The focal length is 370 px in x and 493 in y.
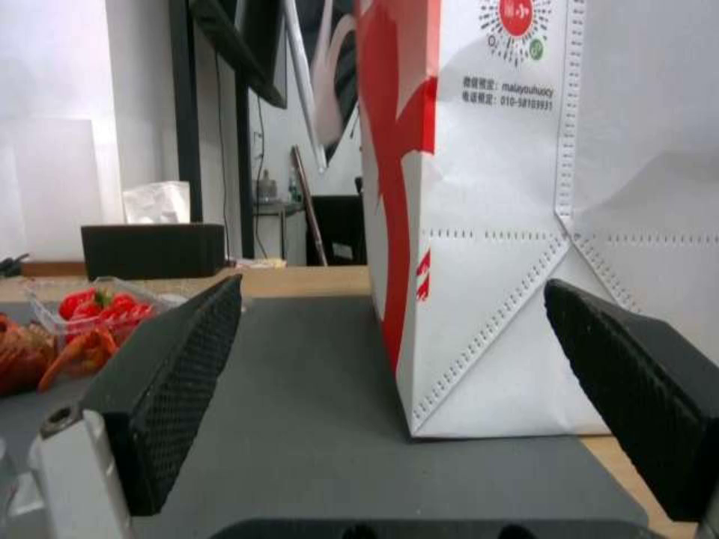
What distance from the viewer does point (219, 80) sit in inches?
45.53

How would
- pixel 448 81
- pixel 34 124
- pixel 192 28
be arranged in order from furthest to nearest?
1. pixel 192 28
2. pixel 34 124
3. pixel 448 81

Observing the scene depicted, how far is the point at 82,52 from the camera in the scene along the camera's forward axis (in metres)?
0.721

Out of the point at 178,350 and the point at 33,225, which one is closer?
the point at 178,350

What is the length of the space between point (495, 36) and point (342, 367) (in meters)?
0.223

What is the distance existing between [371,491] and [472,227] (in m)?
0.118

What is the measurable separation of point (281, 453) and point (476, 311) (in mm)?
132

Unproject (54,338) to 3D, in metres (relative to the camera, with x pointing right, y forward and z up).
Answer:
(-0.272, 0.315, -0.047)

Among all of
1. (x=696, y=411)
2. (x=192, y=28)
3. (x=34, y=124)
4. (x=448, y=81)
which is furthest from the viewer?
(x=192, y=28)

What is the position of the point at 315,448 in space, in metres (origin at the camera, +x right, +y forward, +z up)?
(-0.028, 0.220, -0.083)

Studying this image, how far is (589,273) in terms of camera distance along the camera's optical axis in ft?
0.677

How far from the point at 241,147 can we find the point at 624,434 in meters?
1.400

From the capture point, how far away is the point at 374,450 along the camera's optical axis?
21.4 cm

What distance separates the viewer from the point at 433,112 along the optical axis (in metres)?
0.192

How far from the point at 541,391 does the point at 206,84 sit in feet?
3.640

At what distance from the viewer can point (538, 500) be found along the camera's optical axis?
0.173 m

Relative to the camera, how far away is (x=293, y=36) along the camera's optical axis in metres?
1.180

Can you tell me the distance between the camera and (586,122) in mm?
199

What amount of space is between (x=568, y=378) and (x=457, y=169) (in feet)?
0.374

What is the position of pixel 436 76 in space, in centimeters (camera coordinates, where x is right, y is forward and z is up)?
(3.9, 19.0, 7.6)

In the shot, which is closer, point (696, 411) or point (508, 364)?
point (696, 411)

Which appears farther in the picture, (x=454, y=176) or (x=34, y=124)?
(x=34, y=124)

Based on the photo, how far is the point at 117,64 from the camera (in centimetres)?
75.0
